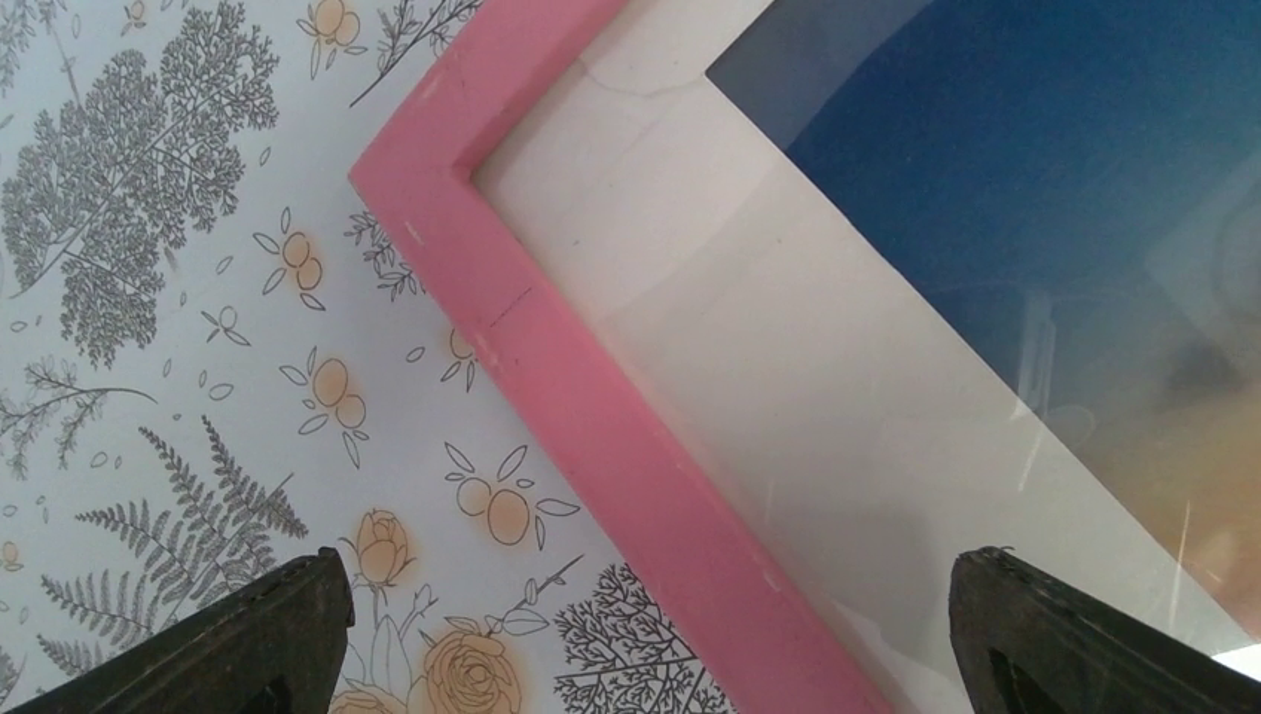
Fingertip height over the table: 4 cm.
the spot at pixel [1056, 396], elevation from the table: 0 cm.
